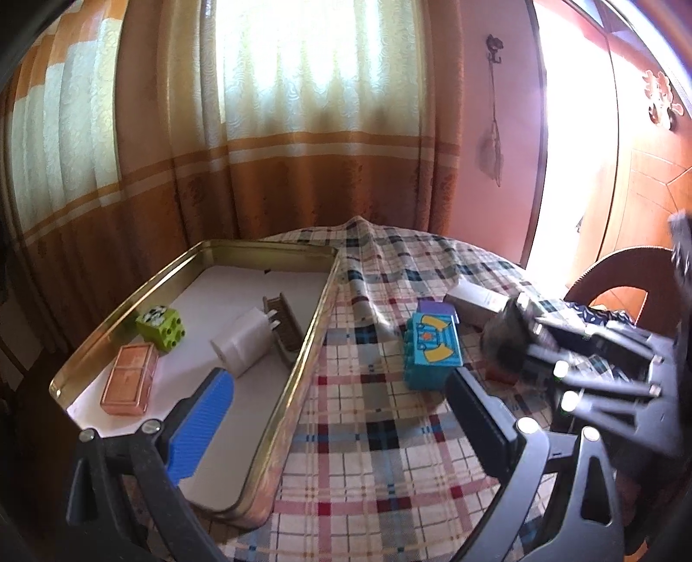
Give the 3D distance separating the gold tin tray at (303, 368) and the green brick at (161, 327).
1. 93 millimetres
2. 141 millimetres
2

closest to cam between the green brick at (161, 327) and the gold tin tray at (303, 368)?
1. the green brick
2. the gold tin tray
2

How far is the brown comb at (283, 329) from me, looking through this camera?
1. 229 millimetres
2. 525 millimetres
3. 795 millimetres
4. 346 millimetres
1

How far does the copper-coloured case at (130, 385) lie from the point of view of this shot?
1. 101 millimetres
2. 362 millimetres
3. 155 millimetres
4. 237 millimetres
3

